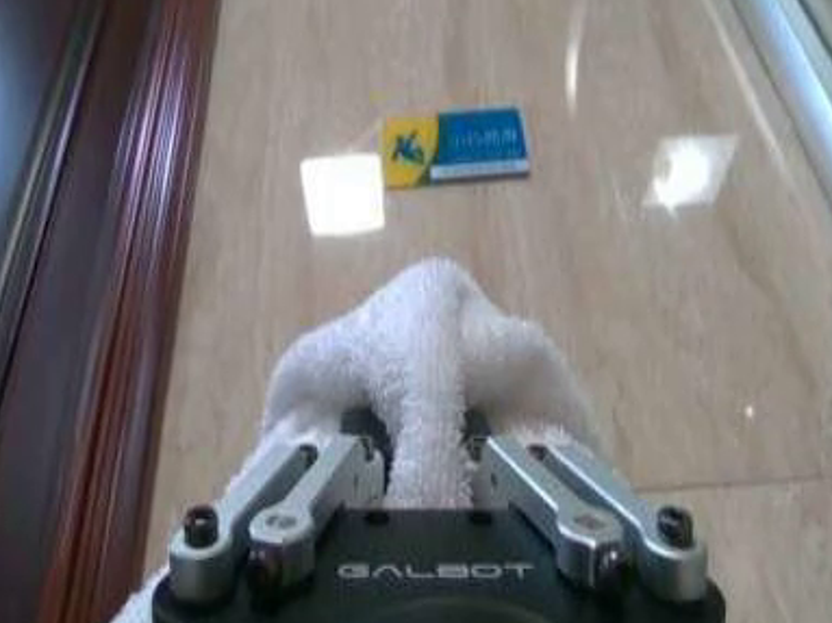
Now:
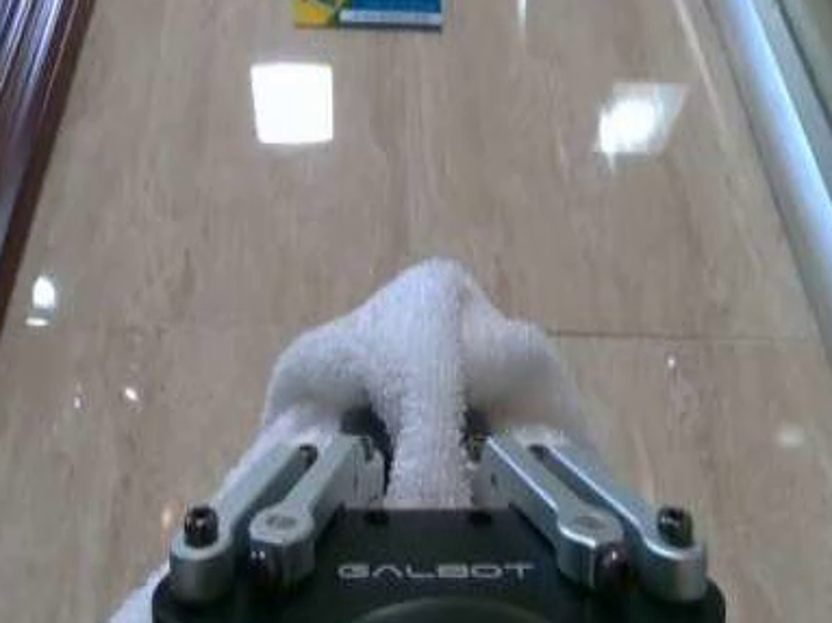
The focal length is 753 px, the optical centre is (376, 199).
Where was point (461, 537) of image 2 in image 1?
on the gripper
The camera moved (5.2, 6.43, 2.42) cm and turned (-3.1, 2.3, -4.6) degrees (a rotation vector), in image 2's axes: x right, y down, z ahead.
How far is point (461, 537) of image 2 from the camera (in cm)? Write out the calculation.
Same point in image 1: it moves with the camera, so can't triangulate
Depth ≈ 13.8 cm
